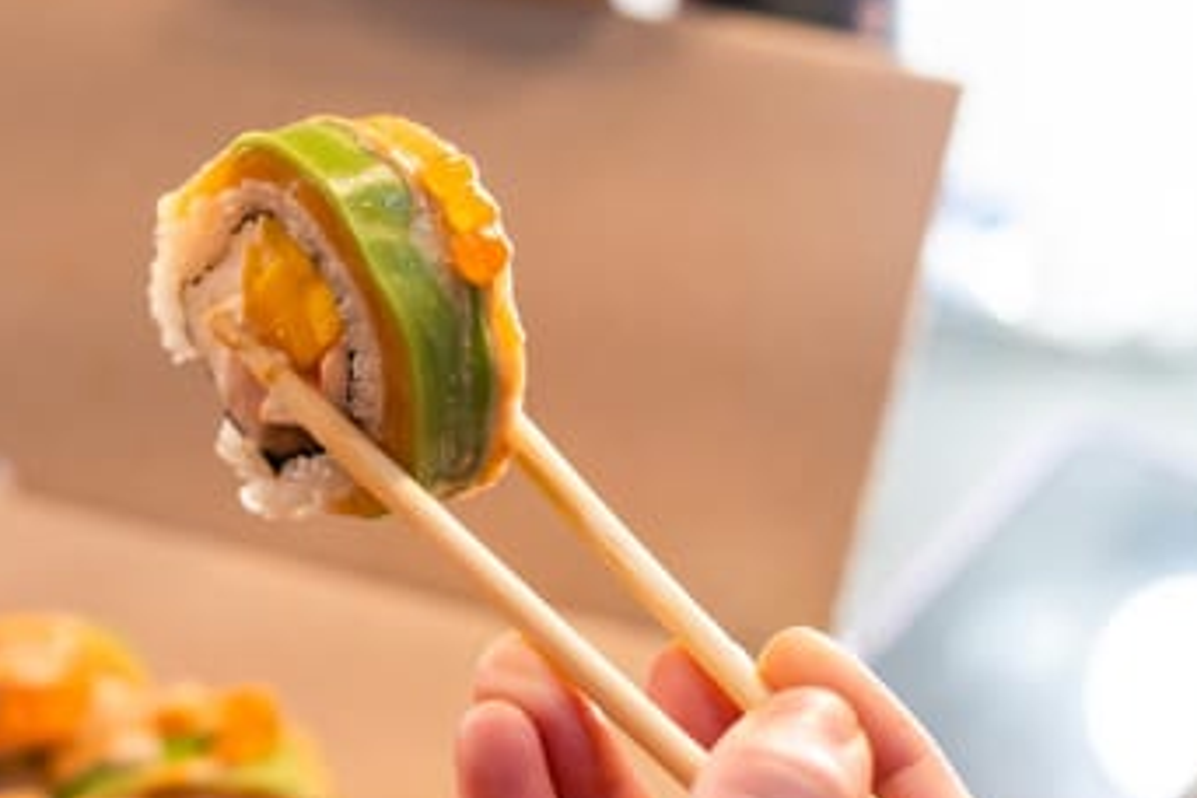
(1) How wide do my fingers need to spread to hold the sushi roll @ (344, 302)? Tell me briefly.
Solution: About 0.049 m, judging by the image.
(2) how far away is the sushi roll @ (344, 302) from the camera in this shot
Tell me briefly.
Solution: Estimated at 0.417 m.
